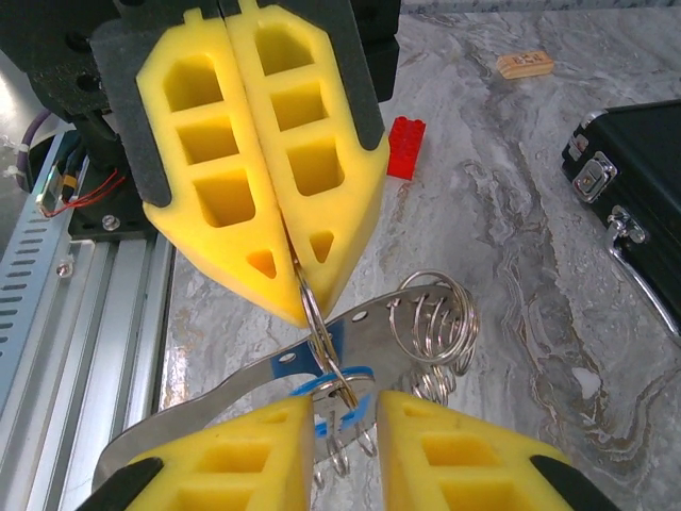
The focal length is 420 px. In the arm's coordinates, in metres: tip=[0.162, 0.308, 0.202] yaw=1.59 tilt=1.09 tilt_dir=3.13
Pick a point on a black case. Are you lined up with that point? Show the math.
Black case: at (623, 153)
Where the gripper would land if lowered straight down: (327, 507)
Gap right in the picture: about 0.233 m
Gap up in the picture: about 0.233 m
Picture right, in the arm's axes = (cos(yaw), sin(yaw)) = (cos(1.59), sin(1.59)) = (-0.019, 1.000)
Picture up, in the arm's axes = (-sin(yaw), cos(yaw)) = (-1.000, -0.019)
Move = gap right * picture right + gap up * picture up = 0.233 * (-0.019, 1.000) + 0.233 * (-1.000, -0.019) = (-0.237, 0.229) m
Target = tip + move = (0.162, 0.308) + (-0.237, 0.229) = (-0.075, 0.537) m
Length of the move = sqrt((-0.237)^2 + 0.229^2) = 0.330 m
Lined up (within 0.02 m)? 0.330 >= 0.02, so no
